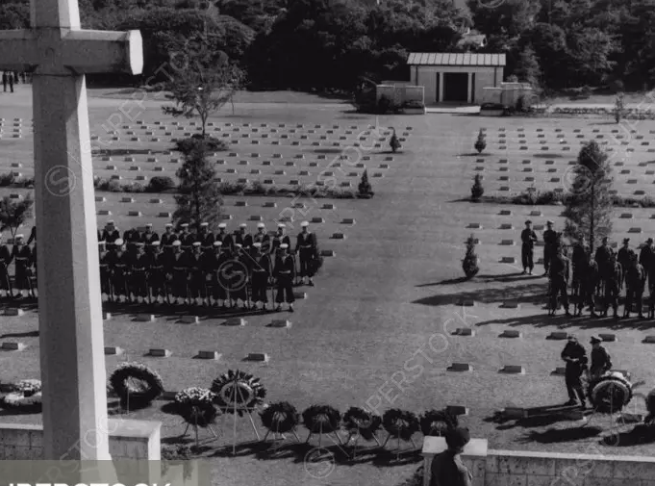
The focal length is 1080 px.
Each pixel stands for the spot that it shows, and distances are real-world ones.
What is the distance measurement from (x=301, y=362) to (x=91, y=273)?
11.9 meters

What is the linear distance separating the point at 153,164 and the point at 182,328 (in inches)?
827

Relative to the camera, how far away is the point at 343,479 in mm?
13750

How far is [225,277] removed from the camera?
24.0 m

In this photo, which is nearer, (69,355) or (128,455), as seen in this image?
(69,355)

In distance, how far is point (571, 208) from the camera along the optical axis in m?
26.3

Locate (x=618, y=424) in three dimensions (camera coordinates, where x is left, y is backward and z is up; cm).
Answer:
(-443, -1614, -277)

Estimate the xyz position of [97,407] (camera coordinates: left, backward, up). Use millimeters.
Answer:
(1753, -8328, -1258)

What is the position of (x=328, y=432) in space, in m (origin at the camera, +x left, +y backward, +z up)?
(-0.01, -14.77, -2.60)

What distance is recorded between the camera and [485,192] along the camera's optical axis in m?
37.1

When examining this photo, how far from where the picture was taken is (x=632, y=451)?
49.3 ft

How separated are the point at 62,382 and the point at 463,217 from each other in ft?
85.1

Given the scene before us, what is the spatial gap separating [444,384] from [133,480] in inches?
317

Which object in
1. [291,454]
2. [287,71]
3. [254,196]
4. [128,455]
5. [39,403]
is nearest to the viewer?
[128,455]

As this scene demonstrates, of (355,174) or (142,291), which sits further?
(355,174)

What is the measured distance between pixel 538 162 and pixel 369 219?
1271 centimetres

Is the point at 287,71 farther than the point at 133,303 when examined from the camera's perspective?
Yes

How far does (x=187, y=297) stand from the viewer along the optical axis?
79.5 ft

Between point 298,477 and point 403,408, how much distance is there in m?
3.76

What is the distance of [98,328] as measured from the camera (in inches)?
329

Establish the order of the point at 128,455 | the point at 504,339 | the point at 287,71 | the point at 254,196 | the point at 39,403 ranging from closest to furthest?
1. the point at 128,455
2. the point at 39,403
3. the point at 504,339
4. the point at 254,196
5. the point at 287,71

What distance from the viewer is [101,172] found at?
4049 centimetres

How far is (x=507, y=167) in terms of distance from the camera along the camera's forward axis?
41884mm
